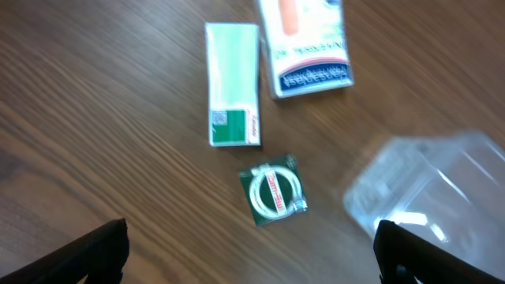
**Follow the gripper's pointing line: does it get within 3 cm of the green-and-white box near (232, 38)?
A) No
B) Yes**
A

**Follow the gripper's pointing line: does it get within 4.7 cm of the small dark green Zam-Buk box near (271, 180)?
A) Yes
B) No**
B

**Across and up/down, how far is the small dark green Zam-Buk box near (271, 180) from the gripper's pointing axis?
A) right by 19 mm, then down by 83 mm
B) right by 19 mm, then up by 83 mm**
A

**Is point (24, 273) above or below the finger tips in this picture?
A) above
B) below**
B

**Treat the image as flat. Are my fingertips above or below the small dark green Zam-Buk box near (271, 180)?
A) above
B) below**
B

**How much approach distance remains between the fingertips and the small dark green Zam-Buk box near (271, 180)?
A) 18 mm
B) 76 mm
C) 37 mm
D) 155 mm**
D

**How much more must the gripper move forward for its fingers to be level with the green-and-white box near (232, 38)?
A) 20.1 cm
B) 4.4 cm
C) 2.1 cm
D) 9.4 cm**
A

